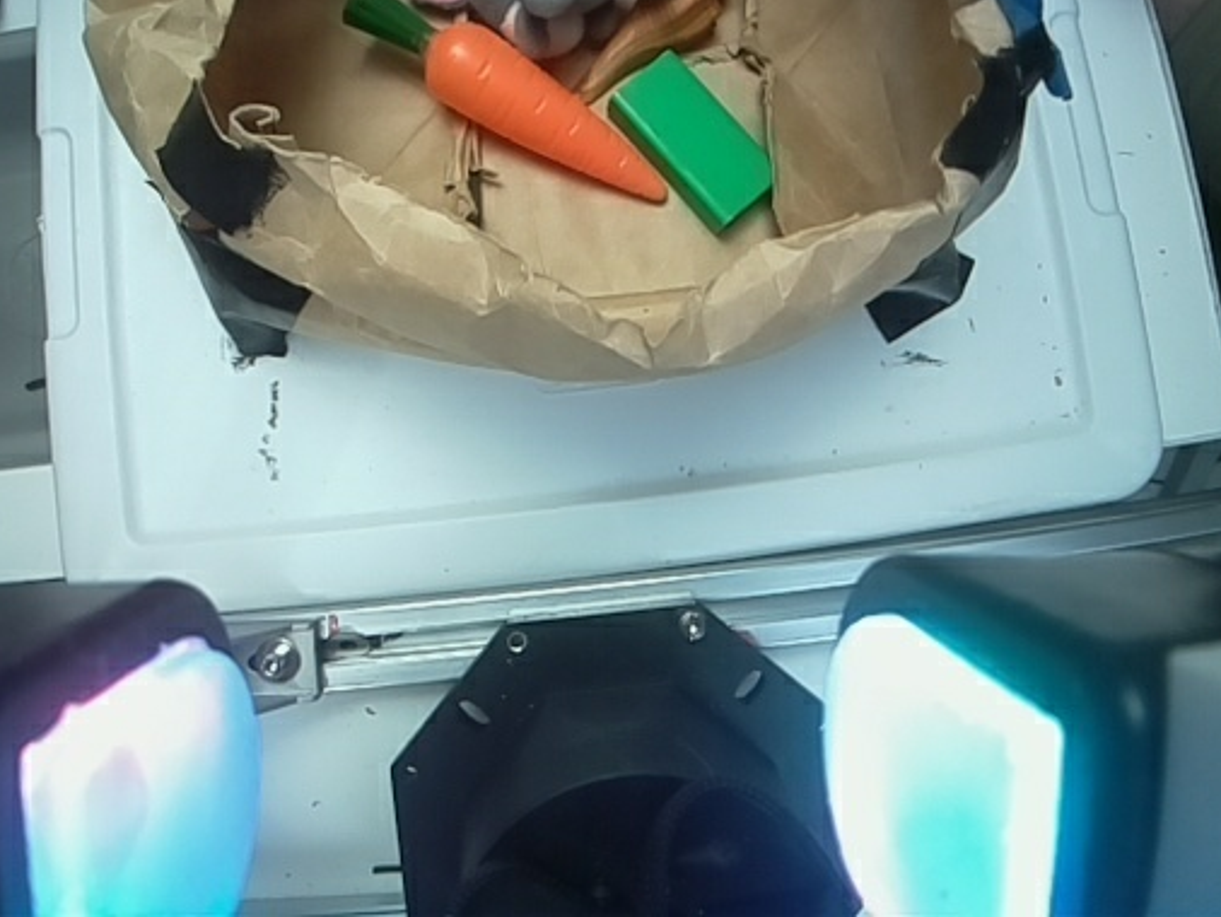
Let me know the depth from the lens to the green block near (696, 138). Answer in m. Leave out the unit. 0.275
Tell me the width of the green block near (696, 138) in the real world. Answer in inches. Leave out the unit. 1.3
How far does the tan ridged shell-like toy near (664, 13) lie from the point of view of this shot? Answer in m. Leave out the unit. 0.276
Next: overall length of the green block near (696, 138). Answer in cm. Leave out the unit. 6.2
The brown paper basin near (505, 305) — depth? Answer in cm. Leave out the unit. 16.5
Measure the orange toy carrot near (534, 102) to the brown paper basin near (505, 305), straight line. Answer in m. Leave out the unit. 0.128
